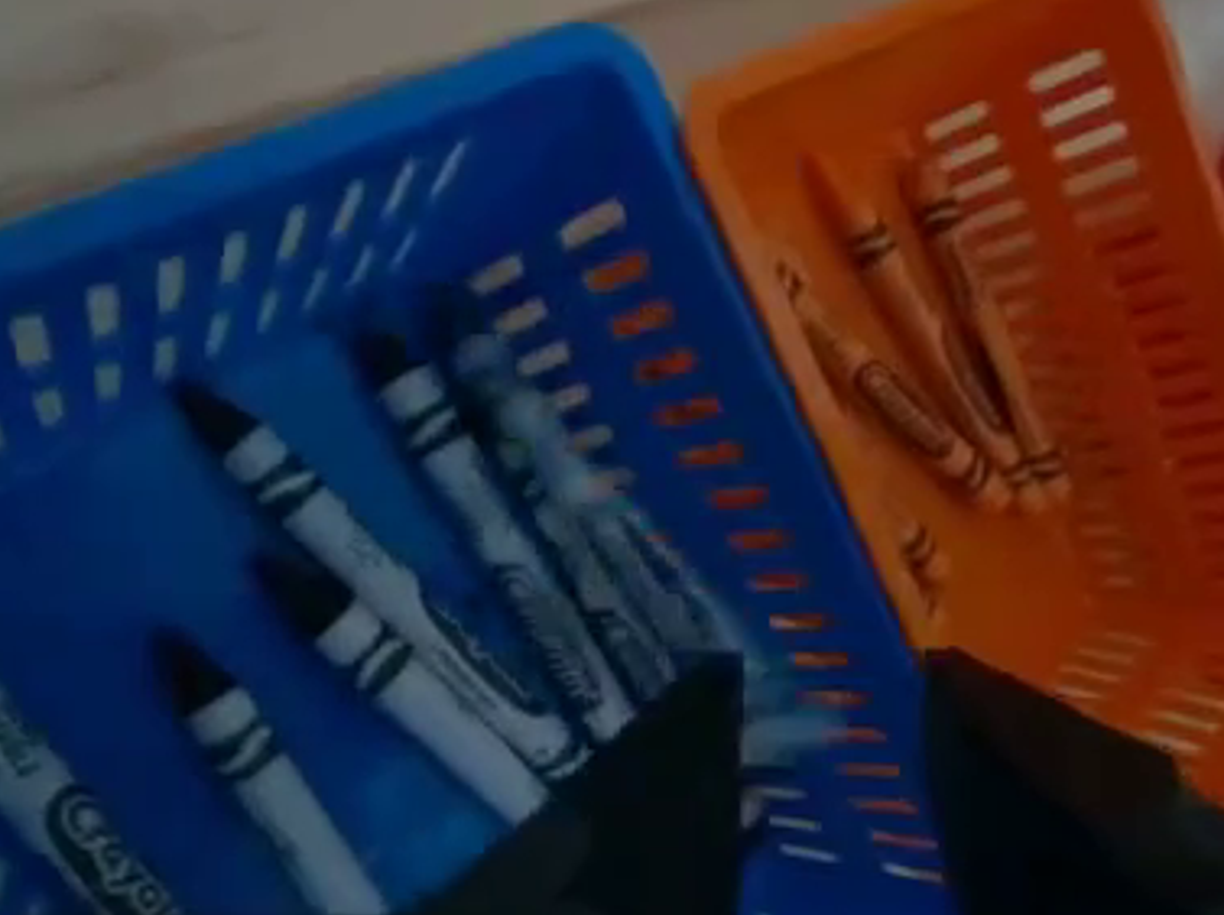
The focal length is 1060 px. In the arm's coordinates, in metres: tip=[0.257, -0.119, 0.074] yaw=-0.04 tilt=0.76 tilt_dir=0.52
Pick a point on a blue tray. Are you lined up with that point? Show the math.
Blue tray: at (99, 342)
Going straight down, the gripper lands at: (514, 641)
Offset right in the picture ≈ -0.062 m
Offset up in the picture ≈ 0.038 m
Picture right, in the arm's axes = (cos(yaw), sin(yaw)) = (cos(-0.04), sin(-0.04)) = (0.999, -0.040)
Picture up, in the arm's axes = (-sin(yaw), cos(yaw)) = (0.040, 0.999)
Move = offset right × picture right + offset up × picture up = -0.062 × (0.999, -0.040) + 0.038 × (0.040, 0.999) = (-0.060, 0.040) m
New position = tip + move = (0.257, -0.119) + (-0.060, 0.040) = (0.197, -0.079) m
Length of the move = √((-0.060)² + 0.040²) = 0.072 m
Lined up (within 0.02 m)? 0.072 ≥ 0.02, so no
